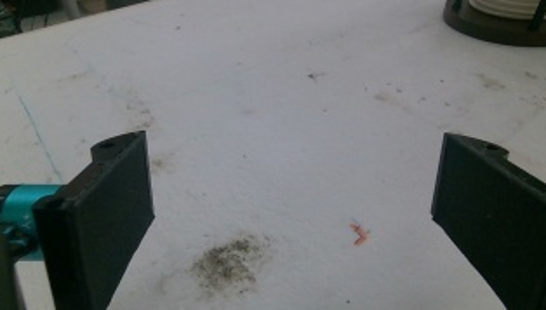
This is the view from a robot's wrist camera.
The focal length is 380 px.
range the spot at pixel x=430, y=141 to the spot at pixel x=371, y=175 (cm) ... 4.4
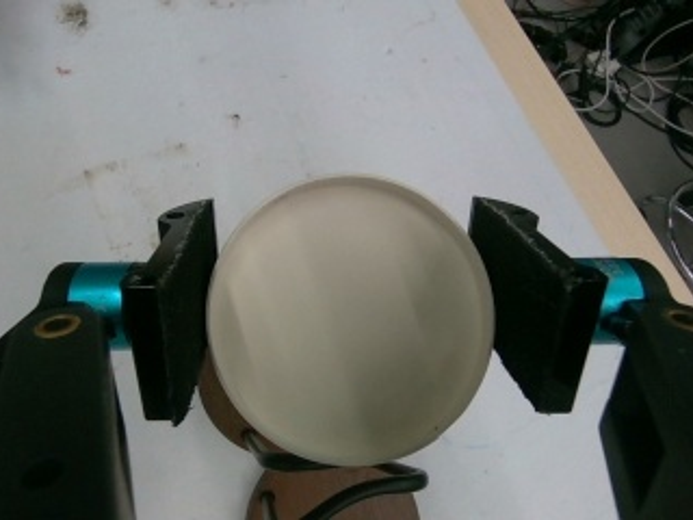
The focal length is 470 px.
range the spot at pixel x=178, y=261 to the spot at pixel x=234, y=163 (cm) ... 28.0
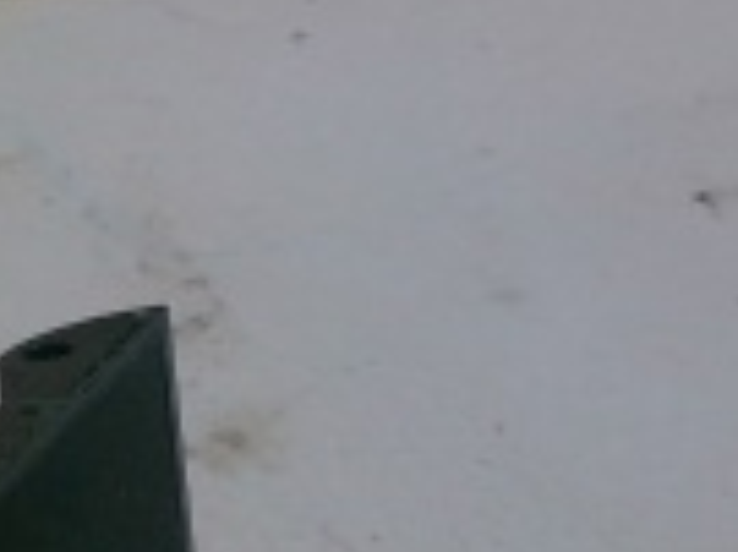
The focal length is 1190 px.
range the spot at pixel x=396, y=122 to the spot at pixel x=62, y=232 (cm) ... 9.1
